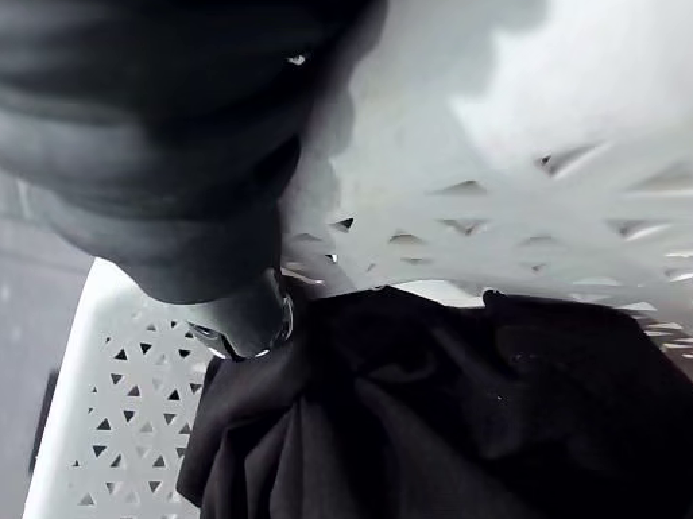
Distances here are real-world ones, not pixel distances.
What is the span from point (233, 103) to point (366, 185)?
0.028 meters

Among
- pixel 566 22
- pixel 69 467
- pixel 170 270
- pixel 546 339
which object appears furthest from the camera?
pixel 69 467

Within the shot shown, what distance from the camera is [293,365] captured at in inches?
4.01

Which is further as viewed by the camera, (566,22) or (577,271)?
(577,271)

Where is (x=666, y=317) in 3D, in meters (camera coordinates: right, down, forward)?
(0.088, 0.016, 0.106)

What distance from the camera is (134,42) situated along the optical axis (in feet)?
0.133

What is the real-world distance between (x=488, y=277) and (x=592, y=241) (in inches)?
1.02

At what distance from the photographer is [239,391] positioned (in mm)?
114

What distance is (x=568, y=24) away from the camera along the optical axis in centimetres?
4.0

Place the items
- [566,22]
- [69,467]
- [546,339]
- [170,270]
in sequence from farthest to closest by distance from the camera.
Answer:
[69,467], [546,339], [170,270], [566,22]

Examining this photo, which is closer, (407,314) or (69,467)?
(407,314)

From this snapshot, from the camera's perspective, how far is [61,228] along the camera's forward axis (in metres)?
0.064

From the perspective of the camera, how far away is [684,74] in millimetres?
42

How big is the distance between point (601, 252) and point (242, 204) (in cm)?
6.7

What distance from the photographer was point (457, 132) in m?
0.057

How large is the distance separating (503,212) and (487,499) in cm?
5.9

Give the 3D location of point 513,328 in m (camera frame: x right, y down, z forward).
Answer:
(0.042, 0.018, 0.101)

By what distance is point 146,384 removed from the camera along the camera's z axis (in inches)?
7.08

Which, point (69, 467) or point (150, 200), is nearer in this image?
point (150, 200)

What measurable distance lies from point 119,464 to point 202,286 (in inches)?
5.60

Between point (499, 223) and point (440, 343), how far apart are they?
4.0 centimetres

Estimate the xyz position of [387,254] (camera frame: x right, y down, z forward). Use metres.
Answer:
(0.009, -0.001, 0.090)

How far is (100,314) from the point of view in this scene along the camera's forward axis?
174 mm
